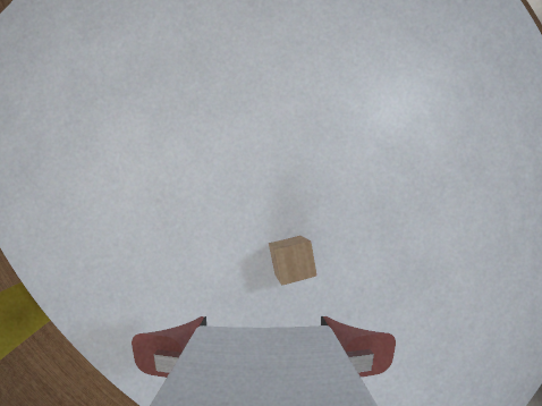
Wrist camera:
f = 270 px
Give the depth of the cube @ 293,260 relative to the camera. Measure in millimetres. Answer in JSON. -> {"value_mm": 203}
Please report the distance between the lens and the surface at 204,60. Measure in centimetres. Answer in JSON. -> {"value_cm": 21.5}
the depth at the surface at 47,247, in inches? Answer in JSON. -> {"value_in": 7.6}
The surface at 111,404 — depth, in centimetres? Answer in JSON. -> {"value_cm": 94.3}
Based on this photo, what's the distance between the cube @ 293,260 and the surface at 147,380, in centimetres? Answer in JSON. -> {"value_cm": 20.2}
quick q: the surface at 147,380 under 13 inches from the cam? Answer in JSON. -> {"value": true}
